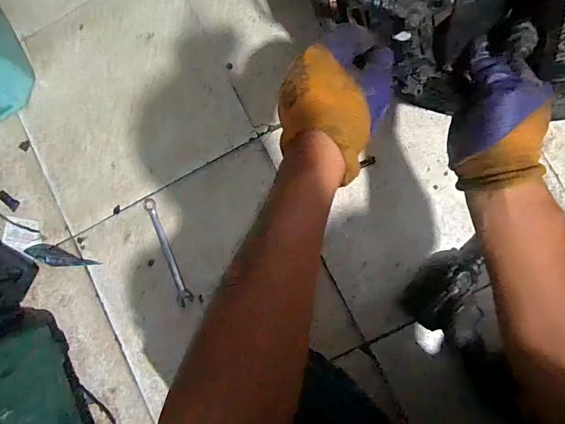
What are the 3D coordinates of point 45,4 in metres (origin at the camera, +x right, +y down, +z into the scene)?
(-0.478, -0.417, 0.735)

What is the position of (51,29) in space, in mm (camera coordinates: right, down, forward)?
(-463, -365, 732)

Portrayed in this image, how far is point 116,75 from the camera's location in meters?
0.705

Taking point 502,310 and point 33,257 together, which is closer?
point 502,310

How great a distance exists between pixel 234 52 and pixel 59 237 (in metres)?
0.476

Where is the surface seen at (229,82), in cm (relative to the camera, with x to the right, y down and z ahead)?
(-9.9, -23.9, 68.9)

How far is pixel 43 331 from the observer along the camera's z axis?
64.9 centimetres

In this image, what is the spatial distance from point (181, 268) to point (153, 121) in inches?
10.82

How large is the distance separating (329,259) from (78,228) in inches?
18.45

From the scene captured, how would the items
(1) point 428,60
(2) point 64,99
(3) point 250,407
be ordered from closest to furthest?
(3) point 250,407, (1) point 428,60, (2) point 64,99

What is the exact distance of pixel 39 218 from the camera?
0.710 m

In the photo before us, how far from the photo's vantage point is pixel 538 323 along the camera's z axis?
1.013 feet

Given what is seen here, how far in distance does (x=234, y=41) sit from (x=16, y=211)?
530 millimetres

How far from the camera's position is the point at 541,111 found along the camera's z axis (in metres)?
0.335

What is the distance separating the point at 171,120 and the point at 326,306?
0.435 meters

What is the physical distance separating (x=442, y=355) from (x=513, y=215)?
0.386m

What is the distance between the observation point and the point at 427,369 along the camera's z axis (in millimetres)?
635

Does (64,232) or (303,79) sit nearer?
(303,79)

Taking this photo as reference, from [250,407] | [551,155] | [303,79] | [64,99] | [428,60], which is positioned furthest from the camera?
[64,99]

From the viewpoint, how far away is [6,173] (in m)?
0.721

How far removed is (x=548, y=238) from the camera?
0.316 meters

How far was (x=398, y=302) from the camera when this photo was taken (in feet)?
2.091
